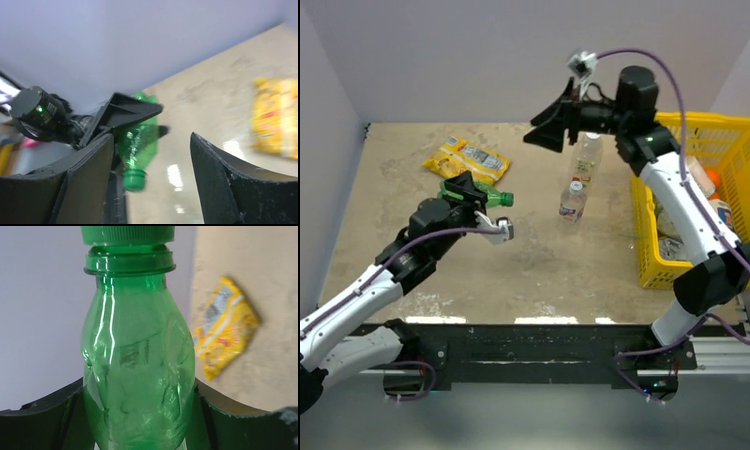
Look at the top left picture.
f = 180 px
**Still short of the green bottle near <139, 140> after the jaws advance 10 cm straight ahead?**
nope

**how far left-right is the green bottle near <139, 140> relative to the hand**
It comes to 1.8 cm to the left.

